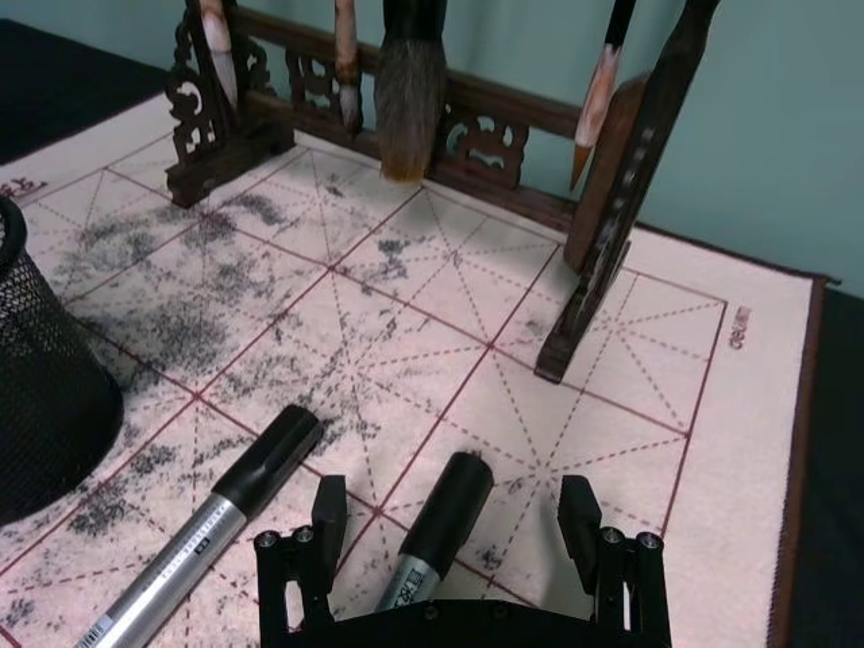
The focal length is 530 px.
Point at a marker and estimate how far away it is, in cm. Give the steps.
Location: (267, 462)
Opposite edges: (186, 523), (221, 553)
Span in pixels = sqrt((221 - 186)**2 + (553 - 523)**2) = 46 px
True span ~ 1.6 cm
Depth = focal length * true span / span in pixels = 530 * 1.6 / 46 = 18.4 cm
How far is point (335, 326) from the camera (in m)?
0.268
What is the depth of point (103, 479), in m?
0.209
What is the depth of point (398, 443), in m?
0.226
